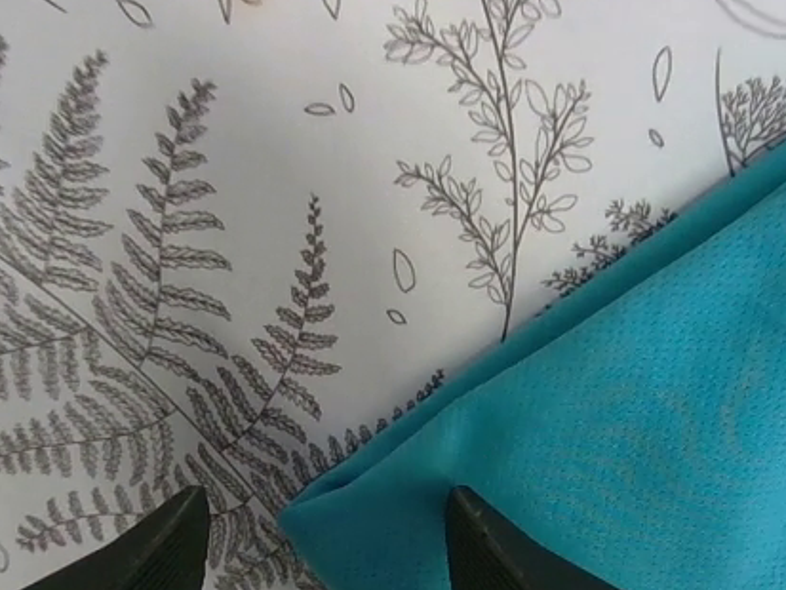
**How far must the fingertips go to be at the teal cloth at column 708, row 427? Give it in inches. Round it.**
approx. 3 inches

